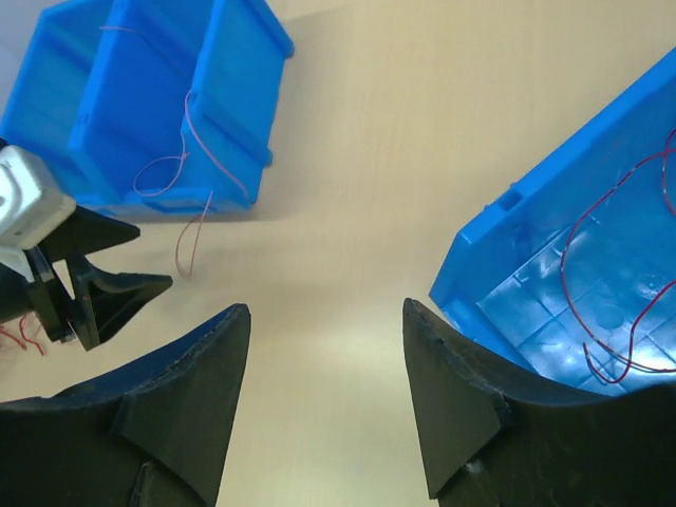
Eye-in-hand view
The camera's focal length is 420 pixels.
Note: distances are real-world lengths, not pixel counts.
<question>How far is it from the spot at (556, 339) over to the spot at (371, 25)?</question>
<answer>Straight line: 35.1 centimeters.</answer>
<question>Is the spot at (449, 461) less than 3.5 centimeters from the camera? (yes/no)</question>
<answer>no</answer>
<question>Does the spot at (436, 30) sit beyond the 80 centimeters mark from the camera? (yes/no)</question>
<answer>no</answer>
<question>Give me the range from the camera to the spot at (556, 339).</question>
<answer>Depth: 28.1 centimeters.</answer>
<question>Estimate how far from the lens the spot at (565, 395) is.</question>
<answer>Looks like 6.6 centimeters.</answer>
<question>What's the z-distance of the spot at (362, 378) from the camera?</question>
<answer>33.1 centimeters, roughly.</answer>
